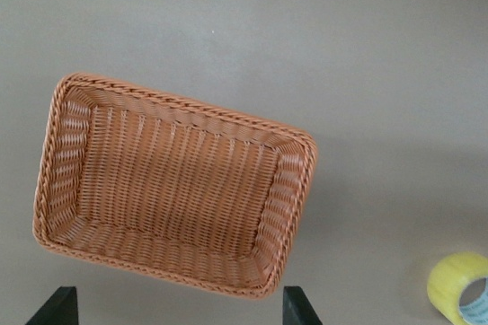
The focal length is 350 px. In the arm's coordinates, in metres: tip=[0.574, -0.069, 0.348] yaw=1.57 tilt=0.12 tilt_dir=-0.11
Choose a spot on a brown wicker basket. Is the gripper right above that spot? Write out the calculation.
Brown wicker basket: pixel (179, 189)
Going straight down, the gripper lands at: (199, 156)
Gap right in the image ~ -0.031 m
Gap up in the image ~ -0.049 m
Image right, in the arm's axes = (cos(yaw), sin(yaw)) = (cos(1.57), sin(1.57)) = (0.001, 1.000)
Image up, in the arm's axes = (-sin(yaw), cos(yaw)) = (-1.000, 0.001)
Move = gap right * image right + gap up * image up = -0.031 * (0.001, 1.000) + (-0.049) * (-1.000, 0.001) = (0.049, -0.031) m
New position = tip + move = (0.574, -0.069) + (0.049, -0.031) = (0.623, -0.100) m
Length of the move = sqrt(0.049**2 + (-0.031)**2) = 0.058 m
Lined up (within 0.02 m)? 0.058 >= 0.02, so no
